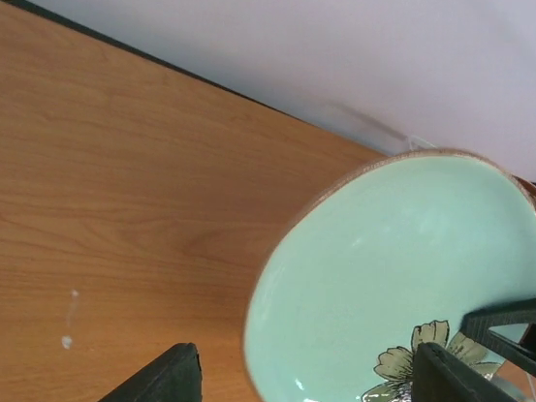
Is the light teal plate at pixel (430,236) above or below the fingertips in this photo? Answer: above
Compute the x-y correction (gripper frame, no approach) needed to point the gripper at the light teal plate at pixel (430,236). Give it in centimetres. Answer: 7.2 centimeters to the right, 2.4 centimeters down
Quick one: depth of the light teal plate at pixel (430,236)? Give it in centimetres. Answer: 21.6 centimeters
